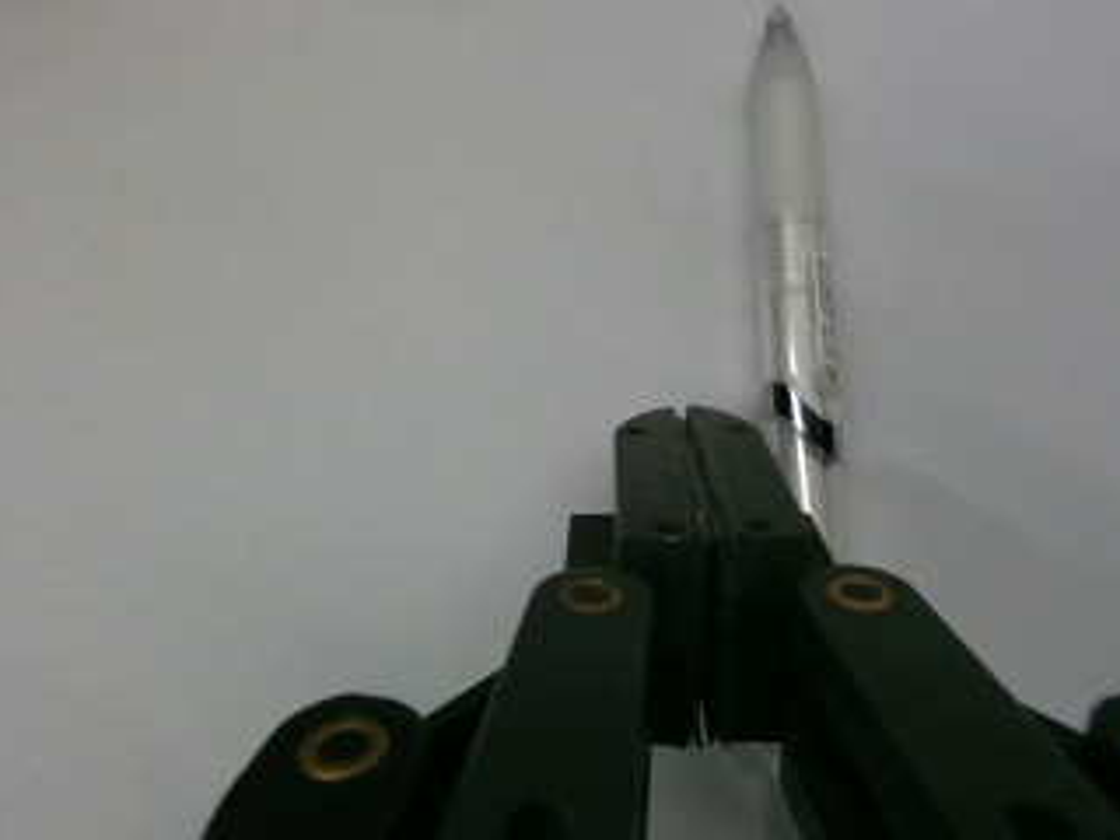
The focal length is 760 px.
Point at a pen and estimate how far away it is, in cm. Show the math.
Pixel: (799, 337)
Edge pixels: (759, 279), (826, 277)
Size in the image = sqrt((826 - 759)^2 + (279 - 277)^2) = 67 px
Physical size ≈ 1.1 cm
Distance = focal length * physical size / size in the image = 760 * 1.1 / 67 = 12.5 cm
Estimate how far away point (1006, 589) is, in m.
0.110
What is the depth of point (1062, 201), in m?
0.135
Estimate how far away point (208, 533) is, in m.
0.121
